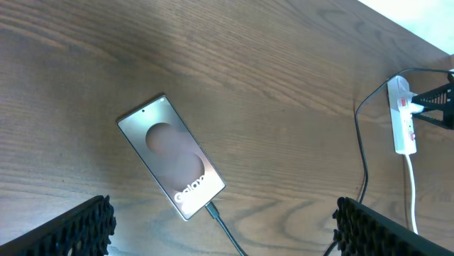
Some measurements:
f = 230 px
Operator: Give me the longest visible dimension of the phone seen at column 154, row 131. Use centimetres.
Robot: 16.4 cm.
